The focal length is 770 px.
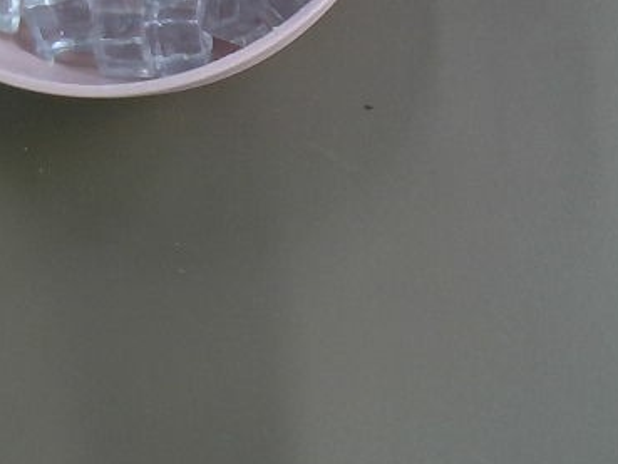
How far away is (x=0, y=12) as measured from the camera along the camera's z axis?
27.6cm

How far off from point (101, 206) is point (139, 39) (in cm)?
8.5

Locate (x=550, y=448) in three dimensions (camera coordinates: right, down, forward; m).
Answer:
(0.101, 0.091, 0.320)

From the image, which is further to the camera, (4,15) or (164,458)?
(164,458)

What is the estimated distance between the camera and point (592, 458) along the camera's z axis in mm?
319

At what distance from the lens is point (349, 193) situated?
32.8 cm

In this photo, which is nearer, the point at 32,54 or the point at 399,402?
the point at 32,54

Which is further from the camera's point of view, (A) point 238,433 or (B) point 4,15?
(A) point 238,433

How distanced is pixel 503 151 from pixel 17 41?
19.3 cm

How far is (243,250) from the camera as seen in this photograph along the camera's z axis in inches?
13.08

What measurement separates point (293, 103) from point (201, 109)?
40mm

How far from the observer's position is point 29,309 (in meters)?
0.341

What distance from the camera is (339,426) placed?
0.329 metres

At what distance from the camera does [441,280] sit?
1.065ft

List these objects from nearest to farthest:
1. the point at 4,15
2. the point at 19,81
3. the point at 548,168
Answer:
the point at 19,81 < the point at 4,15 < the point at 548,168

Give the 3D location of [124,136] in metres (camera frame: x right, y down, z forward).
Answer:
(-0.079, -0.041, 0.337)

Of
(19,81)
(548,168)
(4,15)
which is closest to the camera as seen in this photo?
(19,81)

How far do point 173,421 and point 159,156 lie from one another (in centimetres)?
11.5

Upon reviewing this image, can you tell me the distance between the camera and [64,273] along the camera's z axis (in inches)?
13.36

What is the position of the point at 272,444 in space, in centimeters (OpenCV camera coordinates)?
(-1.6, 9.2, 33.2)

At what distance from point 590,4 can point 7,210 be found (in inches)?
10.33

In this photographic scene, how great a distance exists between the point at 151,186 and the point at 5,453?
0.442ft

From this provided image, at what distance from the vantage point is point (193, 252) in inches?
13.16
